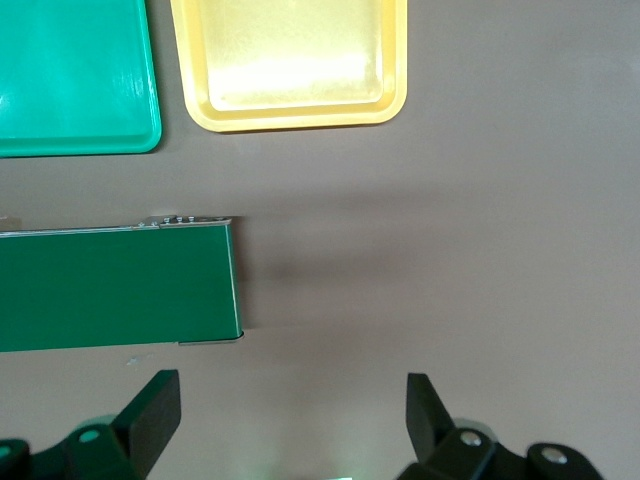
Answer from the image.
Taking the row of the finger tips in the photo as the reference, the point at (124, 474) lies below it.
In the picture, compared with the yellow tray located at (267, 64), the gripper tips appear lower.
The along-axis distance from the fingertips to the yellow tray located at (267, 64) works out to 34 centimeters.
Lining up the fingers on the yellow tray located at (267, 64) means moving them 5 centimeters left and 24 centimeters up.
